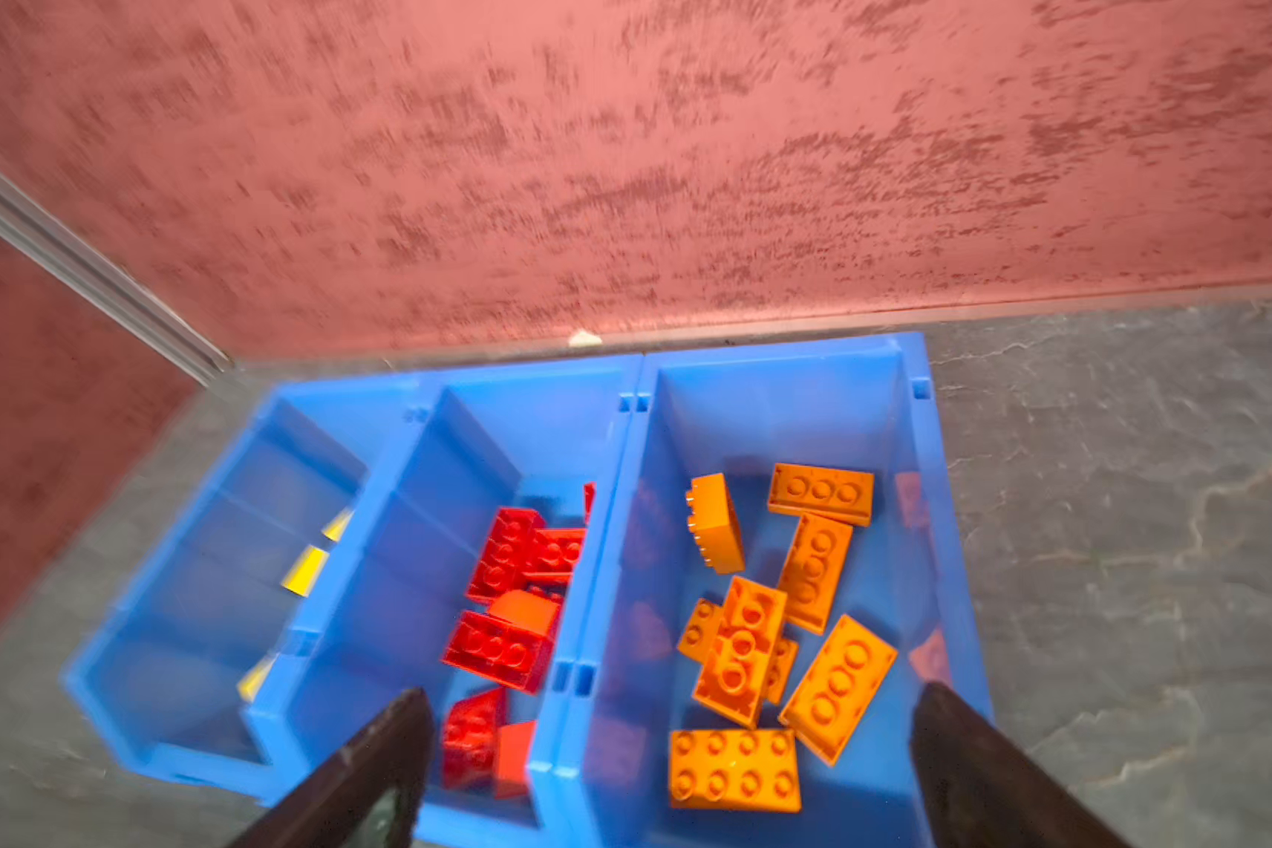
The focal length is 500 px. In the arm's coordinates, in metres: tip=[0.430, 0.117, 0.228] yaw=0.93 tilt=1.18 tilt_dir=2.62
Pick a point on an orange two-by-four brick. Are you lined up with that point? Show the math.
Orange two-by-four brick: at (830, 700)
Spot straight below the gripper: (772, 812)
Gap right in the picture ≈ 0.036 m
Gap up in the picture ≈ 0.044 m
Picture right, in the arm's axes = (cos(yaw), sin(yaw)) = (cos(0.93), sin(0.93)) = (0.598, 0.802)
Picture up, in the arm's axes = (-sin(yaw), cos(yaw)) = (-0.802, 0.598)
Move = gap right · picture right + gap up · picture up = 0.036 · (0.598, 0.802) + 0.044 · (-0.802, 0.598) = (-0.014, 0.055) m
Goal = tip + move = (0.430, 0.117) + (-0.014, 0.055) = (0.416, 0.172) m
Distance to move = √((-0.014)² + 0.055²) = 0.057 m
Lined up (within 0.02 m)? 0.057 ≥ 0.02, so no
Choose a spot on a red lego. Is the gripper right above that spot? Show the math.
Red lego: at (498, 651)
Spot straight below the gripper: (772, 812)
Gap right in the picture ≈ -0.165 m
Gap up in the picture ≈ 0.085 m
Picture right, in the arm's axes = (cos(yaw), sin(yaw)) = (cos(0.93), sin(0.93)) = (0.598, 0.802)
Picture up, in the arm's axes = (-sin(yaw), cos(yaw)) = (-0.802, 0.598)
Move = gap right · picture right + gap up · picture up = -0.165 · (0.598, 0.802) + 0.085 · (-0.802, 0.598) = (-0.167, -0.082) m
Goal = tip + move = (0.430, 0.117) + (-0.167, -0.082) = (0.263, 0.035) m
Distance to move = √((-0.167)² + (-0.082)²) = 0.186 m
Lined up (within 0.02 m)? 0.186 ≥ 0.02, so no
